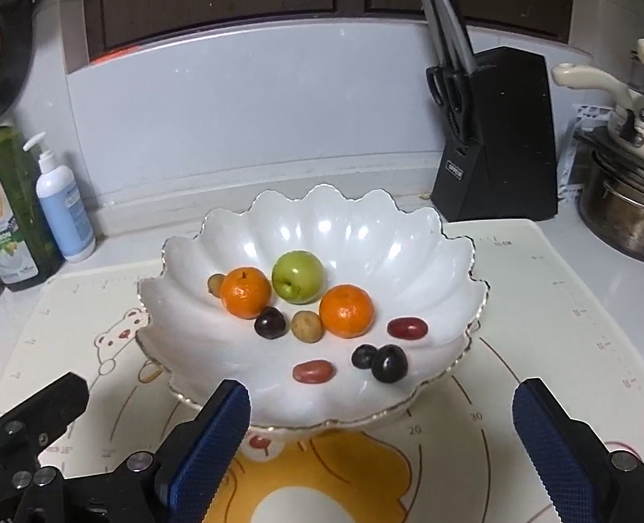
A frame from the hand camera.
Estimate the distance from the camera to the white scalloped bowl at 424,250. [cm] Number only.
35.0
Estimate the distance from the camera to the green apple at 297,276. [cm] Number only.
32.8
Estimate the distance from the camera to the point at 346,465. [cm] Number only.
23.1
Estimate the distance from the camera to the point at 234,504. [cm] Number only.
21.1
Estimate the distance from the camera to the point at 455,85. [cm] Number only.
36.4
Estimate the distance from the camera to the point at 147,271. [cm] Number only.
43.1
